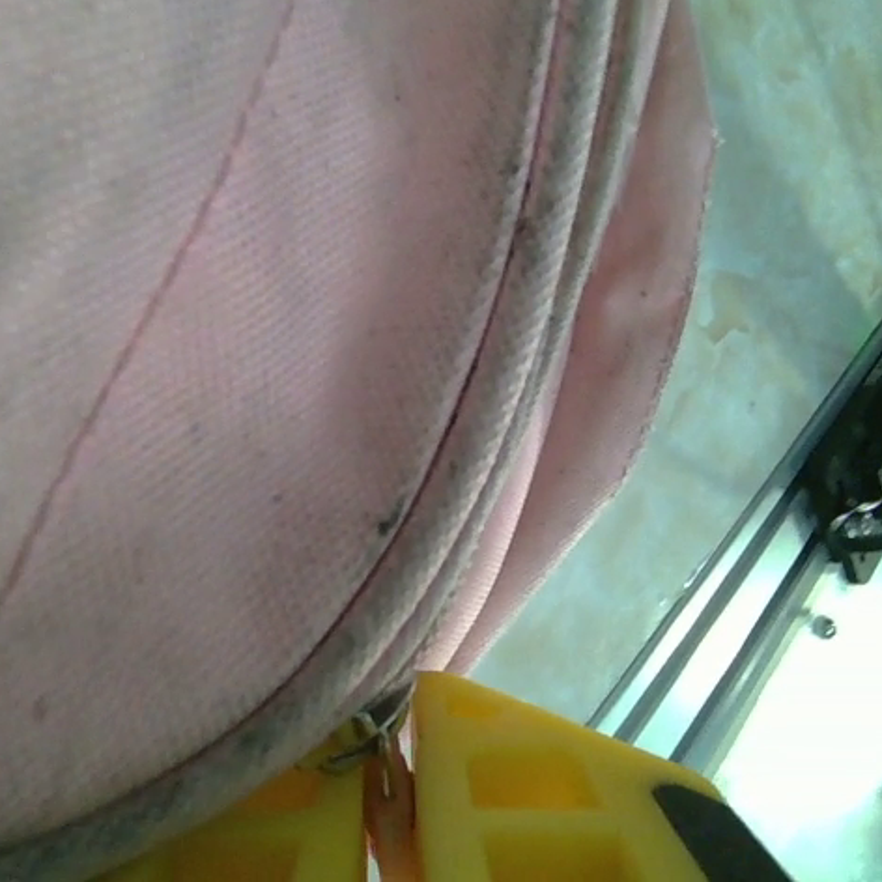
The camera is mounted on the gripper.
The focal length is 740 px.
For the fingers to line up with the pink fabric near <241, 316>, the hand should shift 16 mm to the left.
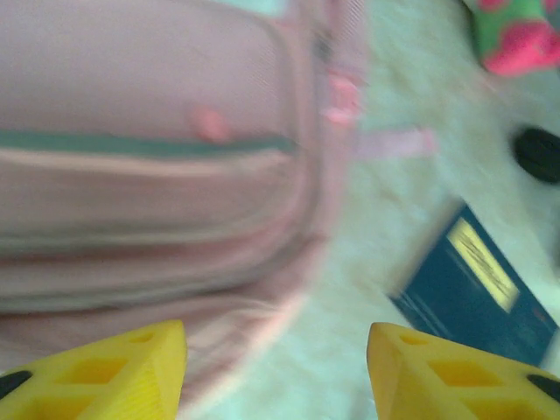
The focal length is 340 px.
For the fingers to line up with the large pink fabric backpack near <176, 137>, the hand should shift 56 mm to the left.
